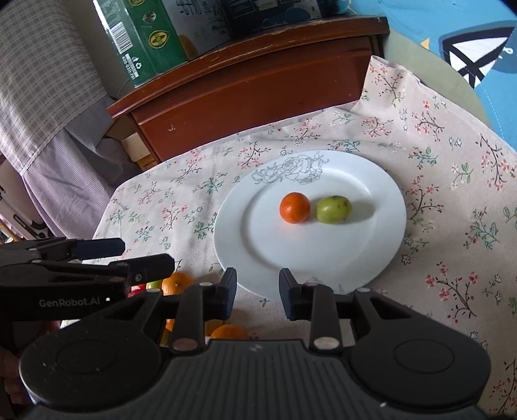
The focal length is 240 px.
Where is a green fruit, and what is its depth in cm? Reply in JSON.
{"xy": [332, 210], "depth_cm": 21.7}
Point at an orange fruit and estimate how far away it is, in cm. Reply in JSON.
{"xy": [228, 331], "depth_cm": 17.2}
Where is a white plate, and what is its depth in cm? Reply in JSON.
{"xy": [343, 256], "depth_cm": 20.5}
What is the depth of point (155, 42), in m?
0.27
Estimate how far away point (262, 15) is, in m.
0.42
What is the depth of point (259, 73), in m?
0.33
